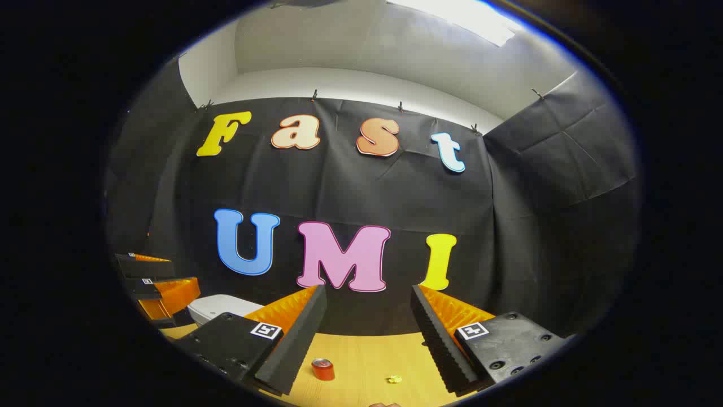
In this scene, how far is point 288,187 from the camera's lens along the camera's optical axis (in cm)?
81.9

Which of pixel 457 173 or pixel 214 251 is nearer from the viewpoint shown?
pixel 214 251

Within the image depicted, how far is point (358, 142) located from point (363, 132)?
94mm

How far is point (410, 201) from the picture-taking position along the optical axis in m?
0.893

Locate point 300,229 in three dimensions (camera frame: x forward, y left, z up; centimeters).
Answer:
(78.9, 29.1, -11.1)

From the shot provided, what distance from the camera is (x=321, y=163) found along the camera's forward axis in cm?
86.2

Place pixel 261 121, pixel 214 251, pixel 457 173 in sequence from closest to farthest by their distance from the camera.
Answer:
1. pixel 214 251
2. pixel 261 121
3. pixel 457 173

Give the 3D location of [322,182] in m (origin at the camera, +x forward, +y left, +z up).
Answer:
(0.842, 0.201, 0.144)

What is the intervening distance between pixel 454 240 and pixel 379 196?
1.636ft

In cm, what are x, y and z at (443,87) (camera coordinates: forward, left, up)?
(188.1, -117.8, 202.1)

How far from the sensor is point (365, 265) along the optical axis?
0.788 meters

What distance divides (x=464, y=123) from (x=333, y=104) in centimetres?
120.0

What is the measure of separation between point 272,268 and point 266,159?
604mm

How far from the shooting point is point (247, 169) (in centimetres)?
71.3

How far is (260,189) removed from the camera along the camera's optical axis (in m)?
0.752

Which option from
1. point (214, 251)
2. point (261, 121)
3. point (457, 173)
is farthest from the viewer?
point (457, 173)

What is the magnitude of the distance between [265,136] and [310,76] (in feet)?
4.445

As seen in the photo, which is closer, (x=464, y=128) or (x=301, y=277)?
(x=301, y=277)

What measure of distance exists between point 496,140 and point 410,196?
969 millimetres

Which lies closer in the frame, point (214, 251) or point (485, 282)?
point (214, 251)

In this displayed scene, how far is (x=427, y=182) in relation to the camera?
0.935 meters

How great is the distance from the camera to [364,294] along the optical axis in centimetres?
76.8

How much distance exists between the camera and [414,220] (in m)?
0.873
